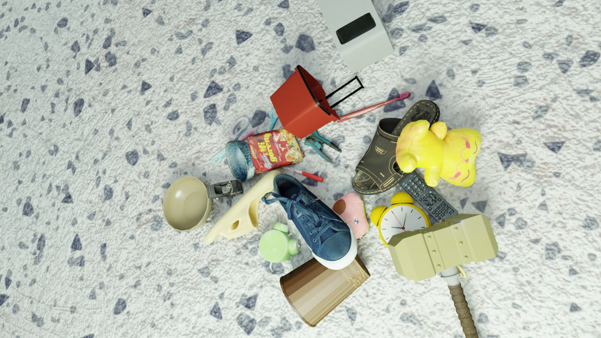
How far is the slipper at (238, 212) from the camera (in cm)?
109.3
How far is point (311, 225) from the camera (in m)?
0.897
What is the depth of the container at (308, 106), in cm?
106.2
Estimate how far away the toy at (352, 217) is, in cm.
100.3
